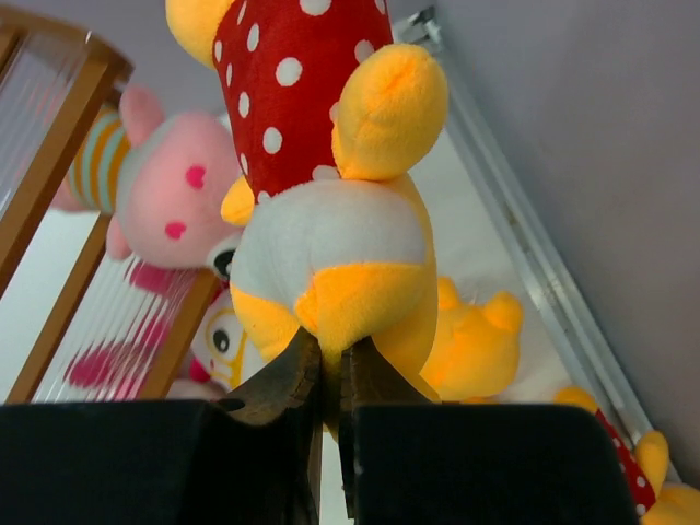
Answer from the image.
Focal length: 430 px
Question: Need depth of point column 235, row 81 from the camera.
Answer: Approximately 143mm

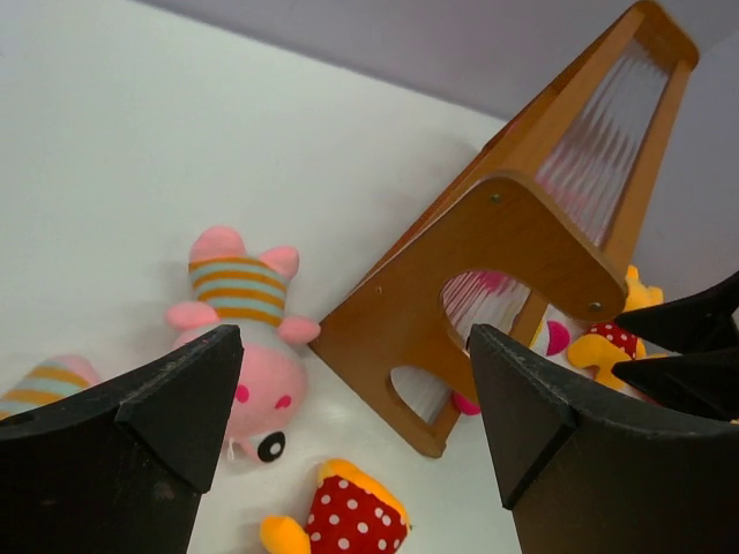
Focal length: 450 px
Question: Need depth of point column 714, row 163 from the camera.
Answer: Approximately 747mm

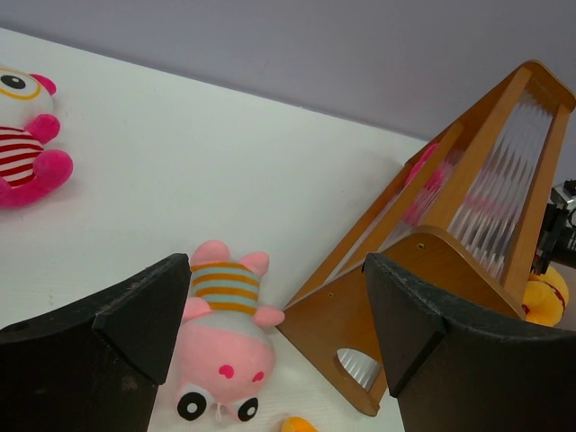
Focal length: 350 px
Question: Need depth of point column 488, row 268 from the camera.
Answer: Approximately 296mm

